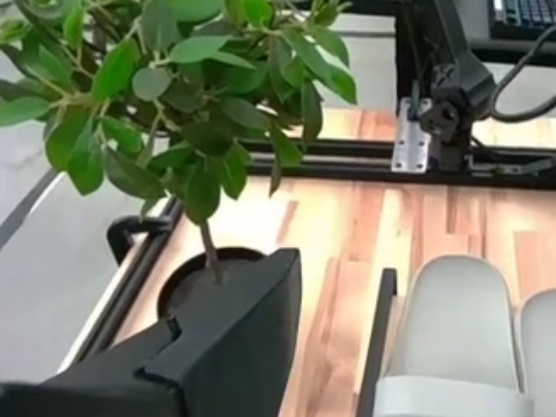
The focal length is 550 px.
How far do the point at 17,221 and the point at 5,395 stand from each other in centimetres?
240.1

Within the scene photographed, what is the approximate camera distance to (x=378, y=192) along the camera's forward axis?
0.775 metres

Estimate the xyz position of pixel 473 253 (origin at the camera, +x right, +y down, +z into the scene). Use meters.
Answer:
(0.248, 0.058, 0.669)

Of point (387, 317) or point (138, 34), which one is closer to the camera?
point (138, 34)

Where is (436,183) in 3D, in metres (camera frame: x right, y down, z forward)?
(0.230, -0.035, 0.770)

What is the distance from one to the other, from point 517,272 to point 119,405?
66.2 centimetres

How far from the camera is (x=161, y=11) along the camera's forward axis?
0.322m

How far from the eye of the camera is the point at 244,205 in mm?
801

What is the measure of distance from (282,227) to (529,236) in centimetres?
32.8

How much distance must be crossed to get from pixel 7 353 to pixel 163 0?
5.716 feet

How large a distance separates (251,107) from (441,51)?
1.266 feet

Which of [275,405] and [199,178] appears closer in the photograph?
[275,405]

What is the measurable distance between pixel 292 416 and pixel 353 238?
245mm

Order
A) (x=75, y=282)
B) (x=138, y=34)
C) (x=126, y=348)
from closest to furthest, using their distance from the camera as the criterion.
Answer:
(x=126, y=348) → (x=138, y=34) → (x=75, y=282)

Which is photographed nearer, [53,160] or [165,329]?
[165,329]

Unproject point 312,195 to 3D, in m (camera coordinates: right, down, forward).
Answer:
(0.053, -0.019, 0.793)

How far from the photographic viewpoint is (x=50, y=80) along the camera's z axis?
1.131 feet

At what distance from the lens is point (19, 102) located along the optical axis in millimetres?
350

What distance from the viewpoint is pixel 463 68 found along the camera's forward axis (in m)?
0.649

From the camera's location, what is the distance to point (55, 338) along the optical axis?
1824mm

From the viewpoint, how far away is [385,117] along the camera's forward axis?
2.944ft

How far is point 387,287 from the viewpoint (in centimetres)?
63.5

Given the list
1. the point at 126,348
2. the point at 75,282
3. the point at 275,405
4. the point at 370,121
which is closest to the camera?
the point at 126,348
